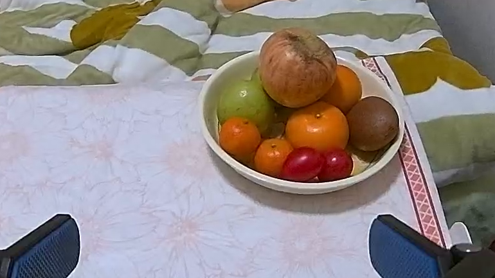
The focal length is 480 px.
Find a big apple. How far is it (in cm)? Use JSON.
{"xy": [298, 69], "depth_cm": 40.1}
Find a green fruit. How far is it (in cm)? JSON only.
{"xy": [245, 105], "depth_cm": 44.2}
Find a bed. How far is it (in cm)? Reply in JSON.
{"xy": [22, 1], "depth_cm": 104.1}
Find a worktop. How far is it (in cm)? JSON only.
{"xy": [150, 194], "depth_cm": 42.5}
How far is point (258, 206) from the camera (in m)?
0.414
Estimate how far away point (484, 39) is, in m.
1.017
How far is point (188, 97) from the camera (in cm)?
52.4
